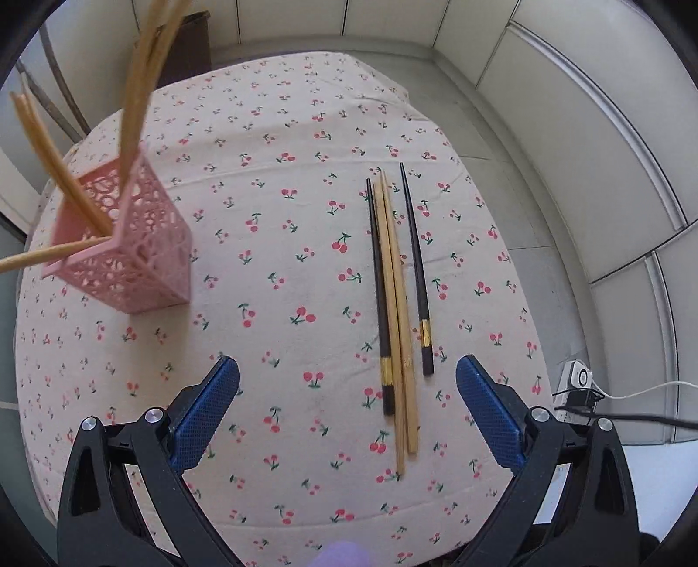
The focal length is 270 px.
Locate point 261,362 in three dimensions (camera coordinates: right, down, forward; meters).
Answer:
(-0.061, 0.054, 0.175)

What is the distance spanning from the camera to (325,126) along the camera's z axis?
0.817 ft

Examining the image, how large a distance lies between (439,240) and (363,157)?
111mm

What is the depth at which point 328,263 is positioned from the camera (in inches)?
8.07

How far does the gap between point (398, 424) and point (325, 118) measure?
11.67 inches

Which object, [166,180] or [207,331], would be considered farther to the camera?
[166,180]

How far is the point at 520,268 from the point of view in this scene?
54.4cm

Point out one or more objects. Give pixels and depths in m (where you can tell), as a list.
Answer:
- pink lattice holder (130, 248): 0.102 m
- power strip (578, 380)
- cherry-print tablecloth (270, 174): 0.228 m

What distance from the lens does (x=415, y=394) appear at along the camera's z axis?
17.7 cm

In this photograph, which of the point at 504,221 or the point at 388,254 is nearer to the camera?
the point at 388,254

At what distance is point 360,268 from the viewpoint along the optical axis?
0.679 ft

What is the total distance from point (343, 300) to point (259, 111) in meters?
0.238

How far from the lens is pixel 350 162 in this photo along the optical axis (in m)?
0.243

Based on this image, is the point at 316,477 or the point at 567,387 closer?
the point at 316,477

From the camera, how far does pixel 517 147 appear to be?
0.622 metres

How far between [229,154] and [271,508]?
12.40 inches

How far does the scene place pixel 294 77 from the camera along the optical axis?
0.936 ft

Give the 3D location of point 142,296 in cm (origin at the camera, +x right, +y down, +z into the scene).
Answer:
(-14.6, 0.9, 15.0)
